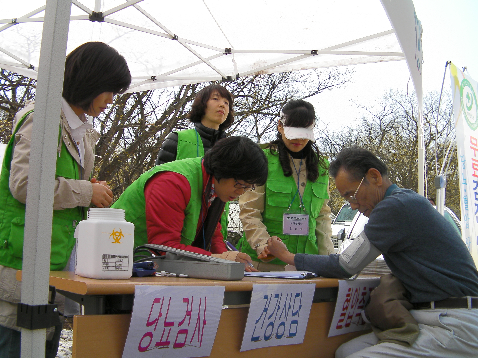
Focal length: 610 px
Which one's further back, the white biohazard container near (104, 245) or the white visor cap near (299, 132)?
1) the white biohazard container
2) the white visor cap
2
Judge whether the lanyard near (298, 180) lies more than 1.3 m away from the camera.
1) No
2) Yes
2
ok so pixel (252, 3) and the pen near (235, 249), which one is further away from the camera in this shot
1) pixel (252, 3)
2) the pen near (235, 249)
1
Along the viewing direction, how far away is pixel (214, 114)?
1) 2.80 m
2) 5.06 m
1
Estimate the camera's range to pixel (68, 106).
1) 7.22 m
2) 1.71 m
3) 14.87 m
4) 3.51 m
2
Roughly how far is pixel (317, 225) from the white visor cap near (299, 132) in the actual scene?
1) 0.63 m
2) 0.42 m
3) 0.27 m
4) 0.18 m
2
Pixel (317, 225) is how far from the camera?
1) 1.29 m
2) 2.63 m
2
